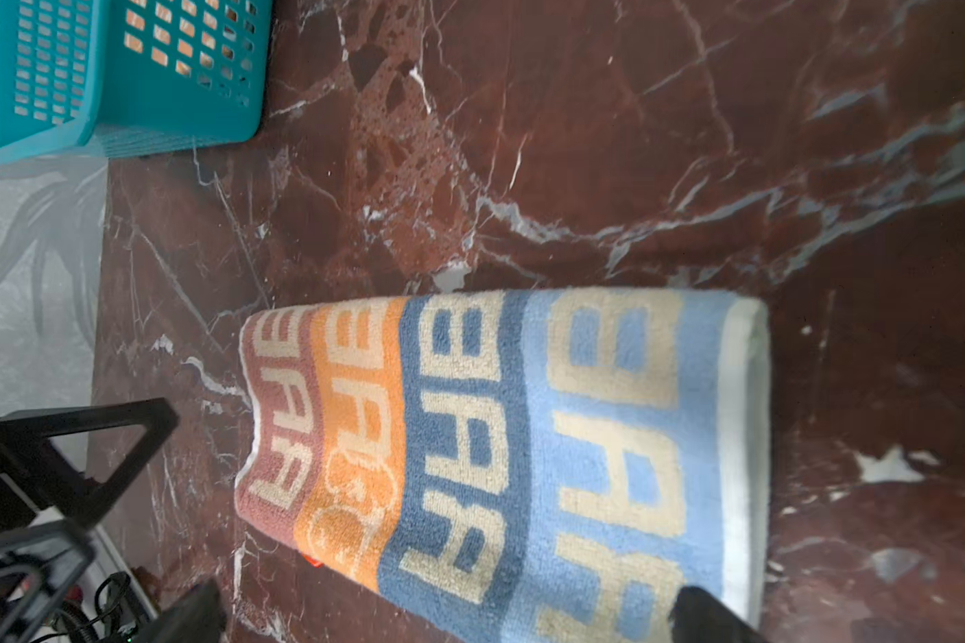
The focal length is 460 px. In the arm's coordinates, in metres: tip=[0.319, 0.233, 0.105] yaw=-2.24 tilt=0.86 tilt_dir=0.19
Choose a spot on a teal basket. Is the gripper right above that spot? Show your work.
Teal basket: at (130, 10)
Going straight down, the gripper lands at: (590, 511)
Offset right in the image ≈ -0.203 m
Offset up in the image ≈ 0.216 m
Image right, in the arm's axes = (cos(yaw), sin(yaw)) = (cos(-2.24), sin(-2.24)) = (-0.620, -0.784)
Image up, in the arm's axes = (-sin(yaw), cos(yaw)) = (0.784, -0.620)
Move = offset right × image right + offset up × image up = -0.203 × (-0.620, -0.784) + 0.216 × (0.784, -0.620) = (0.295, 0.025) m
Goal = tip + move = (0.319, 0.233) + (0.295, 0.025) = (0.614, 0.258) m
Length of the move = √(0.295² + 0.025²) = 0.296 m
Lined up (within 0.02 m)? 0.296 ≥ 0.02, so no
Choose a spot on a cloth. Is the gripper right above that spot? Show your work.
Cloth: at (509, 453)
Going straight down, the gripper lands at: (590, 511)
Offset right in the image ≈ -0.030 m
Offset up in the image ≈ 0.015 m
Image right, in the arm's axes = (cos(yaw), sin(yaw)) = (cos(-2.24), sin(-2.24)) = (-0.620, -0.784)
Image up, in the arm's axes = (-sin(yaw), cos(yaw)) = (0.784, -0.620)
Move = offset right × image right + offset up × image up = -0.030 × (-0.620, -0.784) + 0.015 × (0.784, -0.620) = (0.030, 0.014) m
Goal = tip + move = (0.319, 0.233) + (0.030, 0.014) = (0.349, 0.247) m
Length of the move = √(0.030² + 0.014²) = 0.033 m
Lined up (within 0.02 m)? 0.033 ≥ 0.02, so no
